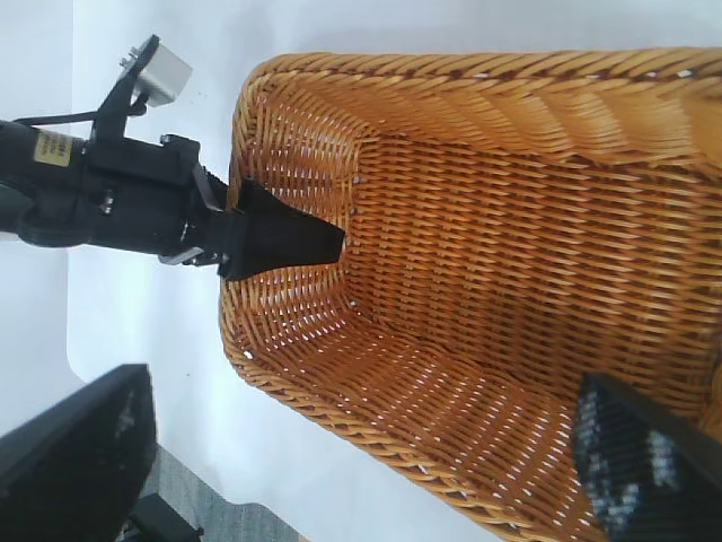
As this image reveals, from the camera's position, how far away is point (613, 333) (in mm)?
282

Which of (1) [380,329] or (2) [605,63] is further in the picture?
(1) [380,329]

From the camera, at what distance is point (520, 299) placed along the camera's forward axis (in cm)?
31.0

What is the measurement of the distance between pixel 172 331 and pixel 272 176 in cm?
24.9

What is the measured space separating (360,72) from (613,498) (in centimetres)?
22.1

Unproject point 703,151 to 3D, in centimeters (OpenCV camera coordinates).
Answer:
(13.8, -4.4, 23.8)

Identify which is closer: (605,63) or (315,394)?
(605,63)

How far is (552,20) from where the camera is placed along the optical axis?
0.298m

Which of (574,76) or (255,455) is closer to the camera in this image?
(574,76)

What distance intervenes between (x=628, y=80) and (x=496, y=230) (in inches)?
5.14

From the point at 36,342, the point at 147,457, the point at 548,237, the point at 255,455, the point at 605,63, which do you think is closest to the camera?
the point at 147,457

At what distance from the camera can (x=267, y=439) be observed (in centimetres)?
45.4

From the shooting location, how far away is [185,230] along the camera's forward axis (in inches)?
11.44

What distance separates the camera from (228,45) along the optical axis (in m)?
0.462

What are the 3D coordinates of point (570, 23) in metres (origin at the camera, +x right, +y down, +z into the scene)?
(0.103, -0.118, 0.292)

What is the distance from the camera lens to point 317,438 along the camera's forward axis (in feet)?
1.372

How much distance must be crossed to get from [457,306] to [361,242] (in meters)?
0.081

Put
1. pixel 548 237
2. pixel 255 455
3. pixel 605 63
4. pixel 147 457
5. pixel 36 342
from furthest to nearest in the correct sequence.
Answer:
pixel 36 342
pixel 255 455
pixel 548 237
pixel 605 63
pixel 147 457

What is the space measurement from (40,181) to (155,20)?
329 millimetres

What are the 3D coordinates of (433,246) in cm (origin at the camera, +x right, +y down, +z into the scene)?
(4.1, -0.7, 34.4)

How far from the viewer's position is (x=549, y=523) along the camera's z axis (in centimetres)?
23.0

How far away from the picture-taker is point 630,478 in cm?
10.0

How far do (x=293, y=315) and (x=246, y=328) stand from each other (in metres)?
0.033
